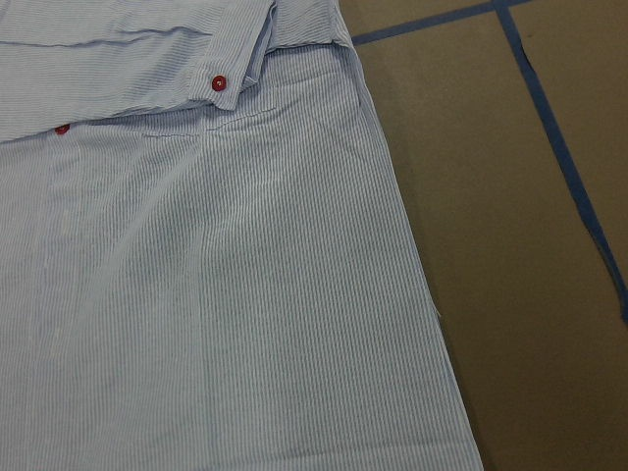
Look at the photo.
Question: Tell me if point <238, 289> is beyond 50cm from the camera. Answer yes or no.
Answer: No

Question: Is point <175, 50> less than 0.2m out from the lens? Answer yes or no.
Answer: No

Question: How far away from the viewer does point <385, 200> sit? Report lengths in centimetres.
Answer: About 32cm

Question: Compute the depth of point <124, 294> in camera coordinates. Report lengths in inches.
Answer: About 13in

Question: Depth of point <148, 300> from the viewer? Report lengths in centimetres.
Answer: About 33cm

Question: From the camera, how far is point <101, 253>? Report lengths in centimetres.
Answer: About 34cm

